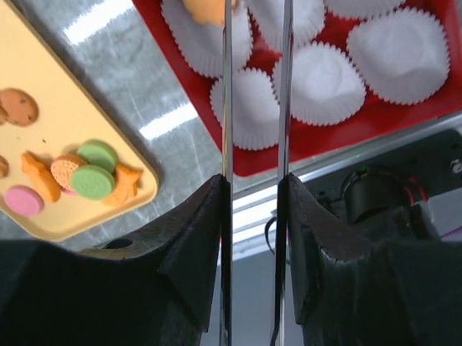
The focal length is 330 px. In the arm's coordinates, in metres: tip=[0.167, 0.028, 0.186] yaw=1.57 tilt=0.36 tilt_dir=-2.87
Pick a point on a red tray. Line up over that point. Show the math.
Red tray: at (380, 117)
Where the gripper would land: (279, 74)
Offset right in the picture: about 0.089 m
Offset up in the picture: about -0.035 m
Picture right, in the arm's axes = (cos(yaw), sin(yaw)) = (cos(1.57), sin(1.57)) = (0.001, 1.000)
Picture up, in the arm's axes = (-sin(yaw), cos(yaw)) = (-1.000, 0.001)
Move = offset right * picture right + offset up * picture up = 0.089 * (0.001, 1.000) + (-0.035) * (-1.000, 0.001) = (0.035, 0.089) m
Goal = tip + move = (0.167, 0.028) + (0.035, 0.089) = (0.202, 0.117) m
Distance to move = sqrt(0.035^2 + 0.089^2) = 0.096 m
Lined up already (within 0.02 m)? 0.096 >= 0.02, so no
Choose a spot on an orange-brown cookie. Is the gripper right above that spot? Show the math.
Orange-brown cookie: at (20, 106)
Where the gripper would land: (279, 74)
Offset right in the picture: about -0.271 m
Offset up in the picture: about -0.048 m
Picture right, in the arm's axes = (cos(yaw), sin(yaw)) = (cos(1.57), sin(1.57)) = (0.001, 1.000)
Picture up, in the arm's axes = (-sin(yaw), cos(yaw)) = (-1.000, 0.001)
Move = offset right * picture right + offset up * picture up = -0.271 * (0.001, 1.000) + (-0.048) * (-1.000, 0.001) = (0.048, -0.271) m
Goal = tip + move = (0.167, 0.028) + (0.048, -0.271) = (0.215, -0.243) m
Distance to move = sqrt(0.048^2 + (-0.271)^2) = 0.275 m
Lined up (within 0.02 m)? 0.275 >= 0.02, so no
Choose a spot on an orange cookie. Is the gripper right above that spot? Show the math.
Orange cookie: at (64, 165)
Where the gripper would land: (279, 74)
Offset right in the picture: about -0.234 m
Offset up in the picture: about -0.111 m
Picture right, in the arm's axes = (cos(yaw), sin(yaw)) = (cos(1.57), sin(1.57)) = (0.001, 1.000)
Picture up, in the arm's axes = (-sin(yaw), cos(yaw)) = (-1.000, 0.001)
Move = offset right * picture right + offset up * picture up = -0.234 * (0.001, 1.000) + (-0.111) * (-1.000, 0.001) = (0.111, -0.234) m
Goal = tip + move = (0.167, 0.028) + (0.111, -0.234) = (0.278, -0.206) m
Distance to move = sqrt(0.111^2 + (-0.234)^2) = 0.259 m
Lined up (within 0.02 m)? 0.259 >= 0.02, so no
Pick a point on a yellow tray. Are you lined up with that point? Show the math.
Yellow tray: at (26, 65)
Where the gripper would land: (279, 74)
Offset right in the picture: about -0.253 m
Offset up in the picture: about -0.005 m, after correcting for the viewing angle (in raw pixels, the point is above the landing spot)
Picture right, in the arm's axes = (cos(yaw), sin(yaw)) = (cos(1.57), sin(1.57)) = (0.001, 1.000)
Picture up, in the arm's axes = (-sin(yaw), cos(yaw)) = (-1.000, 0.001)
Move = offset right * picture right + offset up * picture up = -0.253 * (0.001, 1.000) + (-0.005) * (-1.000, 0.001) = (0.005, -0.253) m
Goal = tip + move = (0.167, 0.028) + (0.005, -0.253) = (0.172, -0.225) m
Distance to move = sqrt(0.005^2 + (-0.253)^2) = 0.253 m
Lined up (within 0.02 m)? 0.253 >= 0.02, so no
